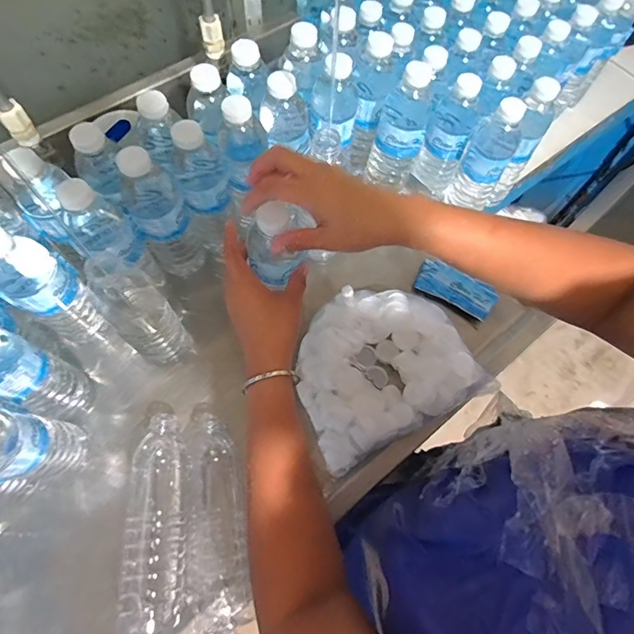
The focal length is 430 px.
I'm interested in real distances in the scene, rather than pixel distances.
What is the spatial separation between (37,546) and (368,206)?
1.691ft

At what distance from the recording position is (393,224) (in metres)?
0.368

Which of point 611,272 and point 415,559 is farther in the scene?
point 611,272

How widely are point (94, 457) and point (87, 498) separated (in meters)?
0.045

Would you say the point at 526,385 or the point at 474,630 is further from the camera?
the point at 526,385

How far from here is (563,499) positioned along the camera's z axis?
23.0 cm

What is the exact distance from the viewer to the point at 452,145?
598 millimetres

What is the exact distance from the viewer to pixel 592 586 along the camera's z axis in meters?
0.194

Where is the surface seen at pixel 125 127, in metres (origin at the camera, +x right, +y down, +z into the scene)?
(-0.223, -0.221, 0.498)

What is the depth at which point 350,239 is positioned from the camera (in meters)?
0.372

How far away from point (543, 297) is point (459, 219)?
4.01 inches

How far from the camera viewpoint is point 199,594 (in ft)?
1.436

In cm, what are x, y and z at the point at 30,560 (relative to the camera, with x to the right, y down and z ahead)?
(-31.7, 27.0, 47.6)

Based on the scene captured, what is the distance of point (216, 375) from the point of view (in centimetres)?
56.1

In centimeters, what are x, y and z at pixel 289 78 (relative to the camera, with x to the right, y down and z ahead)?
(-3.0, -26.2, 46.9)

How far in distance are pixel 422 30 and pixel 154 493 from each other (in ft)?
2.313

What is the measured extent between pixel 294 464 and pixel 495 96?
1.821 ft

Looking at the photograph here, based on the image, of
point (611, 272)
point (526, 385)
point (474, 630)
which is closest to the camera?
point (474, 630)

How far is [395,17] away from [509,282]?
1.627 ft

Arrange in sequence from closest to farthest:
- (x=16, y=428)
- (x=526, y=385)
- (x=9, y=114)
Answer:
(x=16, y=428) < (x=9, y=114) < (x=526, y=385)

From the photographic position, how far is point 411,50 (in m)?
0.588

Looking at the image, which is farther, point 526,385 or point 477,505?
point 526,385

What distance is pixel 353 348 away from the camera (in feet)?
1.739
